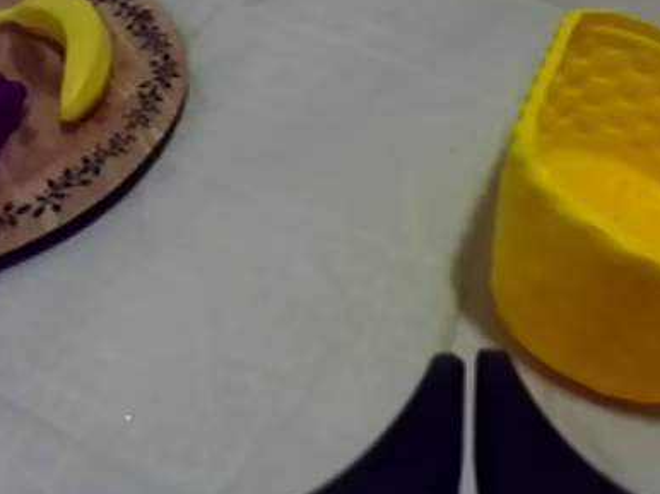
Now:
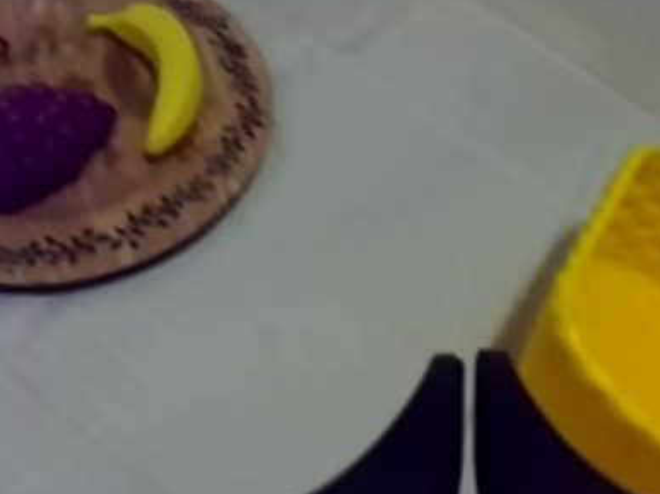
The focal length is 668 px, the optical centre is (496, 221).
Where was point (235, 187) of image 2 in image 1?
[157, 135]
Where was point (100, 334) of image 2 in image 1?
[33, 306]
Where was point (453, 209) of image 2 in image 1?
[392, 124]
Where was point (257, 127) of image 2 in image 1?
[173, 78]
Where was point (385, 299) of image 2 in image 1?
[335, 218]
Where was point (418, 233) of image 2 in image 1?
[358, 151]
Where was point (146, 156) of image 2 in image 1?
[61, 126]
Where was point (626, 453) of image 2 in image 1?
[633, 300]
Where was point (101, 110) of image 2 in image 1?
[10, 88]
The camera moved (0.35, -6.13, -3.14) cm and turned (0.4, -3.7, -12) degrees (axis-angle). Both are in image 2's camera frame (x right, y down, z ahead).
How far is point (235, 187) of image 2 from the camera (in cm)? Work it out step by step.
In image 1: (157, 135)
Lens distortion: too large to triangulate
Depth by eye ≈ 37.9 cm
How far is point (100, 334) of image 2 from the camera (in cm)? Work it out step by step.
In image 1: (33, 306)
Lens distortion: too large to triangulate
Depth by eye ≈ 29.9 cm
